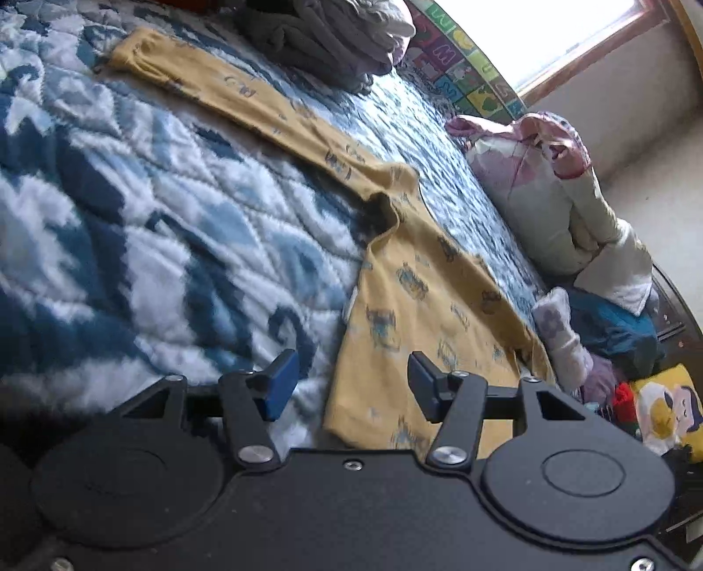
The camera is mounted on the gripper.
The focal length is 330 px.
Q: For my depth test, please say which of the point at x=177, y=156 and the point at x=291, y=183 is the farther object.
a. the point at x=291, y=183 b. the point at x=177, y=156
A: a
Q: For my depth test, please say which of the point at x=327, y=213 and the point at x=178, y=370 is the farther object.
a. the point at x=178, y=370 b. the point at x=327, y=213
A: b
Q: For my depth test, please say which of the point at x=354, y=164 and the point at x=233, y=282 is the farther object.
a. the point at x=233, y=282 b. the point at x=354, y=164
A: b
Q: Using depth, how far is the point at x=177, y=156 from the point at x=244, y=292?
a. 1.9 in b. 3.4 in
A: b
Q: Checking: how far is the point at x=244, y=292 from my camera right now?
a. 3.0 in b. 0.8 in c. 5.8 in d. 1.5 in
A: c
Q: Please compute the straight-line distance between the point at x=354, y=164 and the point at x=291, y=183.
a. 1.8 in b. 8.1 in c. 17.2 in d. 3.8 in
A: d
